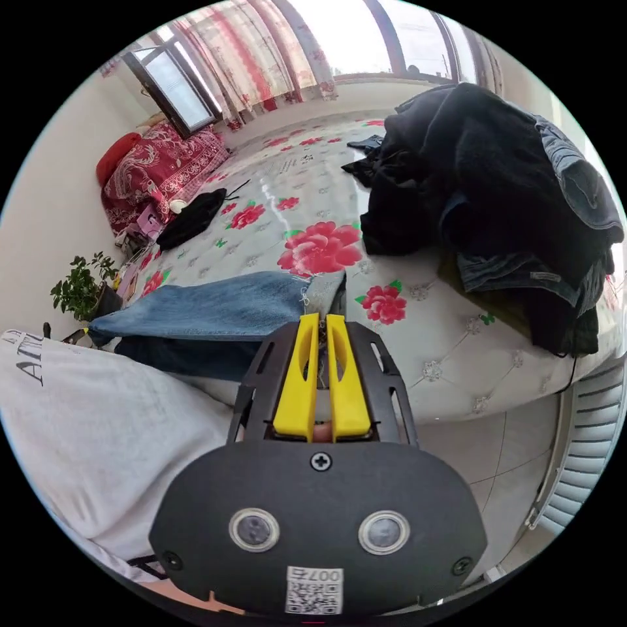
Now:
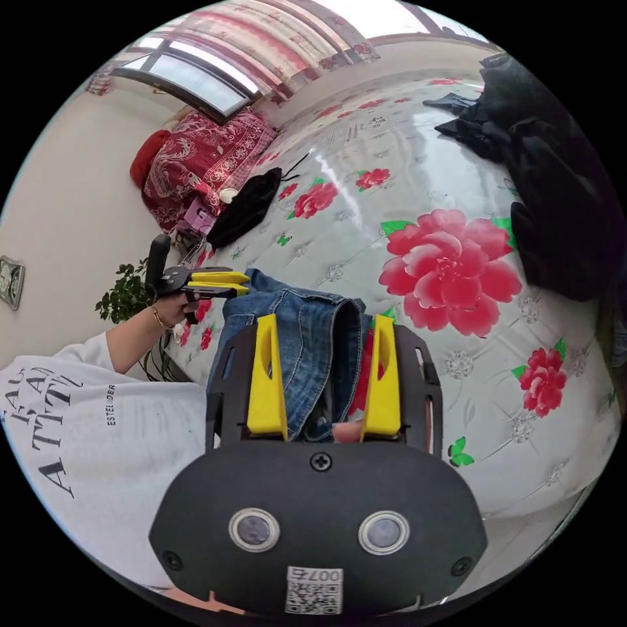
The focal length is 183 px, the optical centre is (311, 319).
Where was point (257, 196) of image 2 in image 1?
[205, 209]
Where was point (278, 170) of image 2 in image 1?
[224, 190]
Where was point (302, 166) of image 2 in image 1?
[242, 190]
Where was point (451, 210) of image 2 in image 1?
[328, 222]
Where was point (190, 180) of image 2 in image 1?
[148, 187]
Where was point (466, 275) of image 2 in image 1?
[327, 255]
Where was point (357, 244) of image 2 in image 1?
[268, 244]
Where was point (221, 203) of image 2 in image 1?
[170, 212]
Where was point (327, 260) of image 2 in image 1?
[248, 254]
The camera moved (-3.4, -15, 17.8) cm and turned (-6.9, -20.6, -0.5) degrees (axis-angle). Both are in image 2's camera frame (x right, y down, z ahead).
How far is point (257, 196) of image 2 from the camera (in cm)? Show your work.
Same point in image 1: (205, 209)
Lens distortion: too large to triangulate
Depth: about 62.2 cm
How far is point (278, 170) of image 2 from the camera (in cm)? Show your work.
Same point in image 1: (224, 190)
Lens distortion: too large to triangulate
Depth: about 69.7 cm
